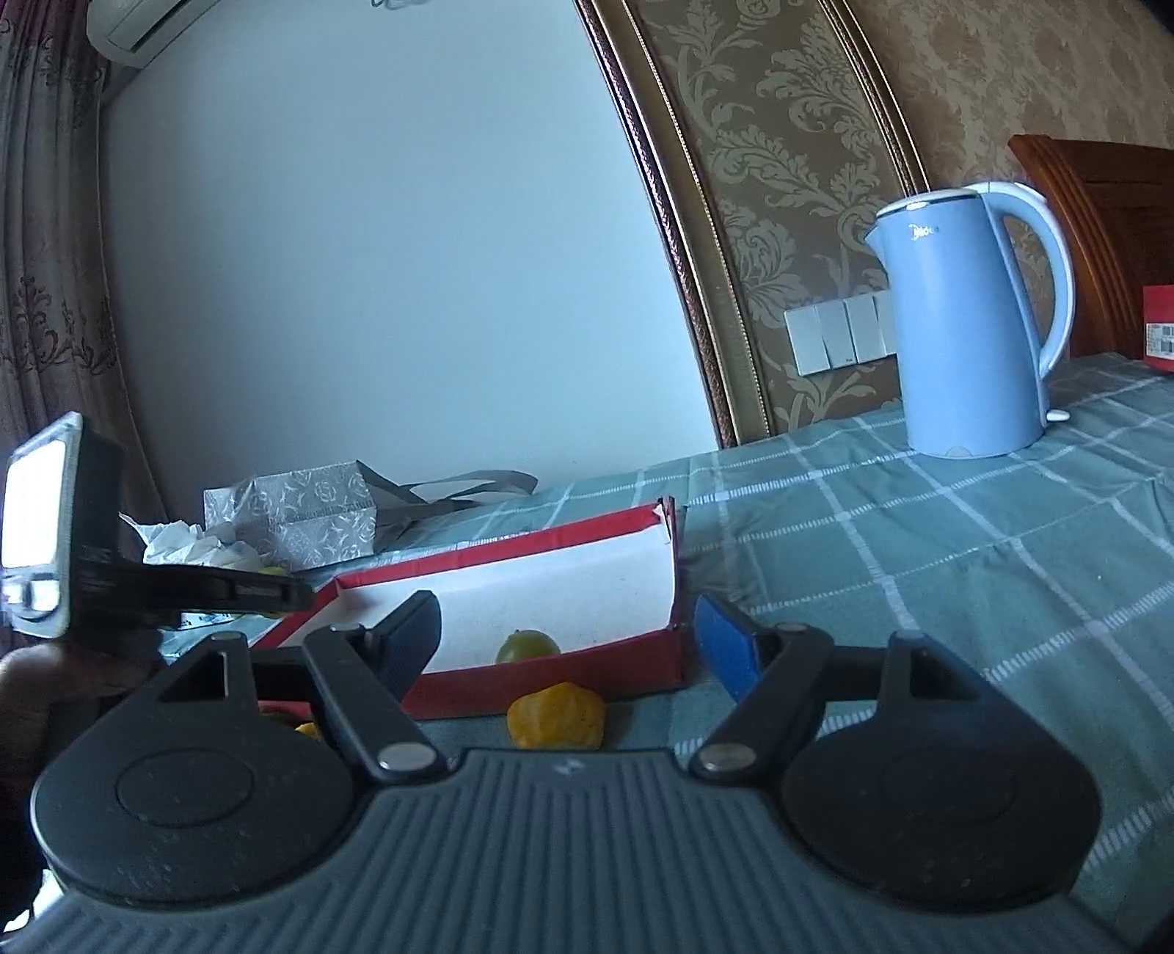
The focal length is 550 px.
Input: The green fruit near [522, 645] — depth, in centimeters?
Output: 27.1 cm
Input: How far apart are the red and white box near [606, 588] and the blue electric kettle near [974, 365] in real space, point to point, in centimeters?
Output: 35.4 cm
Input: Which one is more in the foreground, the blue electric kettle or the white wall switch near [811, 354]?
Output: the blue electric kettle
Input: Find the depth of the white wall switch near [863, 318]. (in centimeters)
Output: 63.2 cm
